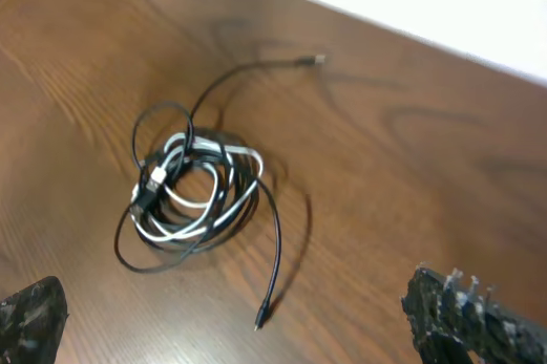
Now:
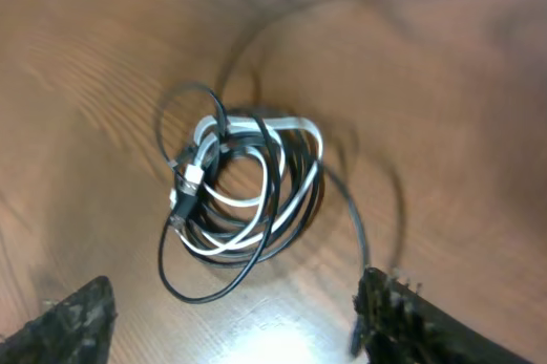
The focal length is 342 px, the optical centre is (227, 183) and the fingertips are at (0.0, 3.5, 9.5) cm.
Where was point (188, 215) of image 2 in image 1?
[147, 207]
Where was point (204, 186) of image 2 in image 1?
[164, 186]
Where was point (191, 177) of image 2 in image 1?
[156, 177]
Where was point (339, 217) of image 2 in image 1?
[265, 225]
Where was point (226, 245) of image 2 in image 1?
[172, 235]
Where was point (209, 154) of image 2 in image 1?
[173, 162]
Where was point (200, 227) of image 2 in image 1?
[154, 218]
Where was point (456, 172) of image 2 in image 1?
[349, 205]
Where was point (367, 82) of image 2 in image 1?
[301, 131]
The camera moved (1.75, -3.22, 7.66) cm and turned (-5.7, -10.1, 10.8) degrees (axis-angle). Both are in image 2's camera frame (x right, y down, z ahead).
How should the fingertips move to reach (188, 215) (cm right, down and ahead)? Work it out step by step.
In image 1: (147, 207)
Lens distortion: small
With the camera's turn undone = (147, 207) rotated by (5.7, 10.1, -10.8) degrees = (211, 181)
Parallax in y = 181 - 215 = -34 px
Pixels from centre = 181 - 183 = -2 px
Depth = (focal length * move down - pixels from centre * move ahead) / parallax = (342 * (-3.22) - (-2) * 7.66) / (-34) = (-1101.24 - (-15.32)) / (-34) = -1085.92 / (-34) = 31.9 cm
Right of the camera = (x - centre x) * depth / focal length = (188 - 227) * 31.9 / 342 = -3.6 cm
Down from the camera = (y - centre y) * depth / focal length = (215 - 183) * 31.9 / 342 = 3.0 cm
Offset = (right, down, depth) - fingertips = (-3.6, 3.0, 31.9) - (0.0, 3.5, 9.5) = (-3.6, -0.5, 22.4) cm
Is that point where the fingertips would close? no
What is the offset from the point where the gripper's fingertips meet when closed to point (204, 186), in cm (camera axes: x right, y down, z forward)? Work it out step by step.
In image 1: (164, 186)
Lens distortion: small
With the camera's turn undone = (164, 186) rotated by (5.7, 10.1, -10.8) degrees = (223, 158)
Parallax in y = 158 - 186 = -28 px
Pixels from centre = 158 - 183 = -25 px
Depth = (focal length * move down - pixels from centre * move ahead) / parallax = (342 * (-3.22) - (-25) * 7.66) / (-28) = (-1101.24 - (-191.5)) / (-28) = -909.74 / (-28) = 32.5 cm
Right of the camera = (x - centre x) * depth / focal length = (204 - 227) * 32.5 / 342 = -2.2 cm
Down from the camera = (y - centre y) * depth / focal length = (186 - 183) * 32.5 / 342 = 0.3 cm
Offset = (right, down, depth) - fingertips = (-2.2, 0.3, 32.5) - (0.0, 3.5, 9.5) = (-2.2, -3.2, 23.0) cm
Is that point where the fingertips would close? no
